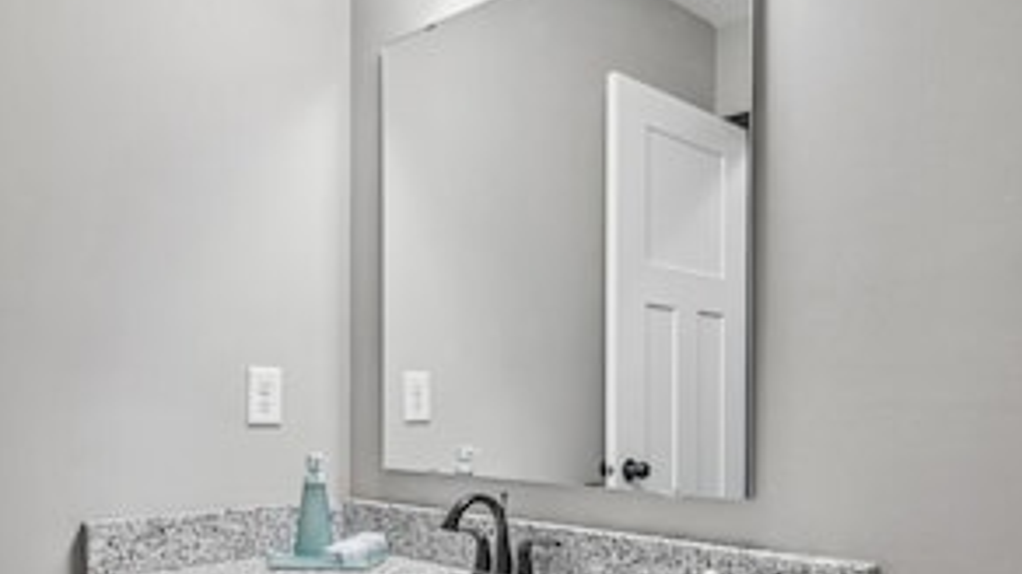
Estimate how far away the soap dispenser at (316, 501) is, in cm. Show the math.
Endpoints: (322, 455), (308, 561)
Physical span ≈ 21.6 cm
Apparent span = √((322 - 308)² + (561 - 455)²) = 107 px
Focal length ≈ 940 px
Distance = focal length × physical span / apparent span = 940 × 21.6 / 107 = 189.8 cm
